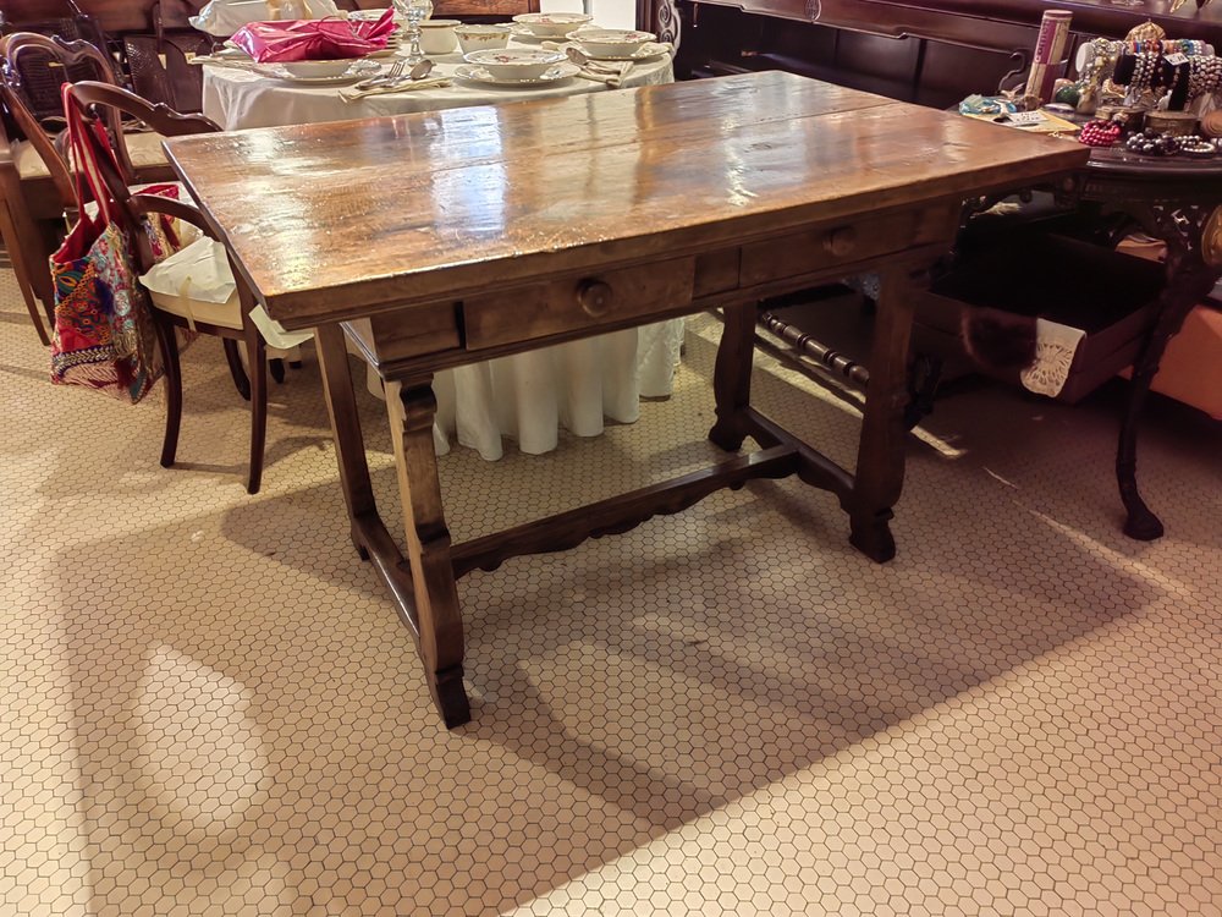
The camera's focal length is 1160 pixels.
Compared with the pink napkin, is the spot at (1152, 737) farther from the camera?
No.
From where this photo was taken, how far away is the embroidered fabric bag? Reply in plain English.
From the look of it, the embroidered fabric bag is 2.72 meters from the camera.
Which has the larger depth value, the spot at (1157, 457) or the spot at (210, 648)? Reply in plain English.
Looking at the spot at (1157, 457) and the spot at (210, 648), the one further back is the spot at (1157, 457).
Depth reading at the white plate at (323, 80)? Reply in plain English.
From the viewpoint of this photo, the white plate at (323, 80) is 2.68 meters away.
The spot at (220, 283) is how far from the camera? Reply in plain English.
The spot at (220, 283) sits 2.69 meters from the camera.
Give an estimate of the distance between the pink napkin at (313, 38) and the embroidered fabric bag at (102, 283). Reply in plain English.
In the real scene, the pink napkin at (313, 38) and the embroidered fabric bag at (102, 283) are separated by 0.76 meters, point to point.
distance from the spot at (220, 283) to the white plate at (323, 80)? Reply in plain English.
Measured in 3D, the distance from the spot at (220, 283) to the white plate at (323, 80) is 0.52 meters.
